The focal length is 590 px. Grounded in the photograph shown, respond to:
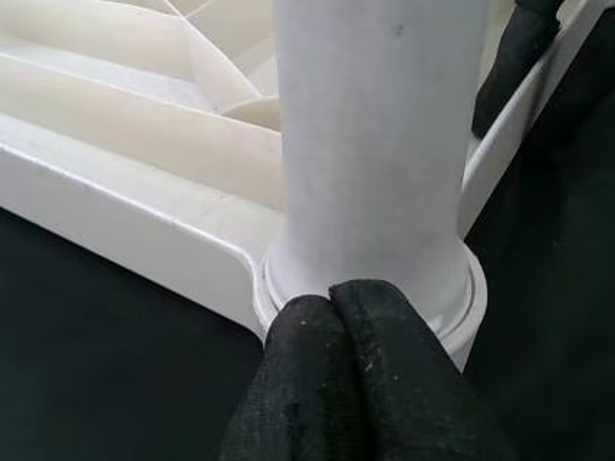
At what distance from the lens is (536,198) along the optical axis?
22.2cm

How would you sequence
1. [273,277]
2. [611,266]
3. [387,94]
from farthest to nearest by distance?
1. [611,266]
2. [273,277]
3. [387,94]

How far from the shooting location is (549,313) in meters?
0.180

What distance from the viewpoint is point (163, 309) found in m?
0.180

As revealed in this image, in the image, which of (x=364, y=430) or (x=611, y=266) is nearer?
(x=364, y=430)

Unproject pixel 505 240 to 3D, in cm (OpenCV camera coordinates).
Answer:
(6.9, 0.4, 20.5)

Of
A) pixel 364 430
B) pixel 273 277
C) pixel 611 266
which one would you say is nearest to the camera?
pixel 364 430

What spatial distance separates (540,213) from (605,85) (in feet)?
0.326

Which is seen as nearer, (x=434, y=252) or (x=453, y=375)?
(x=453, y=375)

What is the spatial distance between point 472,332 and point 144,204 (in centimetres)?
10.2

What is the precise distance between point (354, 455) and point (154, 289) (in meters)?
0.138

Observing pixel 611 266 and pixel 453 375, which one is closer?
pixel 453 375

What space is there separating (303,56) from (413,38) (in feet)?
0.058

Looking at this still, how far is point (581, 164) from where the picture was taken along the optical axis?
0.237 meters

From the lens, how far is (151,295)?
7.28 inches

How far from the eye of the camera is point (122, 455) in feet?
0.483

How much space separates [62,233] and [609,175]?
0.682 ft

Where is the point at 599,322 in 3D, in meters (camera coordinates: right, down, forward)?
(0.089, 0.028, 0.178)

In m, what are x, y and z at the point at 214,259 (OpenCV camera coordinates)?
(-0.026, 0.008, 0.165)

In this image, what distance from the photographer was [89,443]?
15.0 centimetres

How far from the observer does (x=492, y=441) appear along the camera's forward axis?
60 mm

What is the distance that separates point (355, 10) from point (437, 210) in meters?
0.041

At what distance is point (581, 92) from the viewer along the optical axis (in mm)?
268
